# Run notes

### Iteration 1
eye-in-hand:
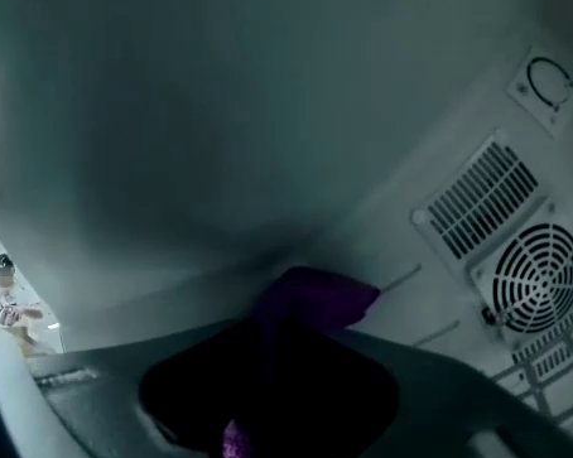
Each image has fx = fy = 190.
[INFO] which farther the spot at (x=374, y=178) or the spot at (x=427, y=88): the spot at (x=374, y=178)

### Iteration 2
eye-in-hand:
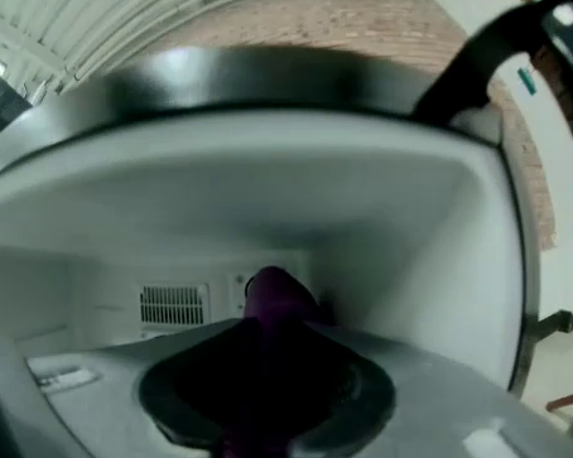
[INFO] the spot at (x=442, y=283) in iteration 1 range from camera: 129 millimetres
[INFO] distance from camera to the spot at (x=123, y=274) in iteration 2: 207 millimetres
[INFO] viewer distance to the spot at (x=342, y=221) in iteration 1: 172 millimetres
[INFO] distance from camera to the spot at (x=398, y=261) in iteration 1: 151 millimetres
